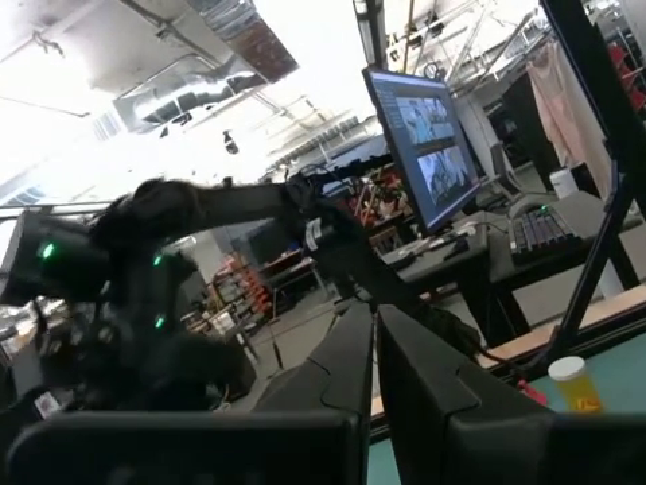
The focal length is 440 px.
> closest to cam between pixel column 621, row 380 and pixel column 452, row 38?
Pixel column 621, row 380
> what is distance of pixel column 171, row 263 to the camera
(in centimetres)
39.0 centimeters
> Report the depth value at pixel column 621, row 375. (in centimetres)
57.6 centimeters
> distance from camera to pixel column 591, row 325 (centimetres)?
69.8 centimeters
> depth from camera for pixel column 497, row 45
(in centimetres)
454.4 centimeters
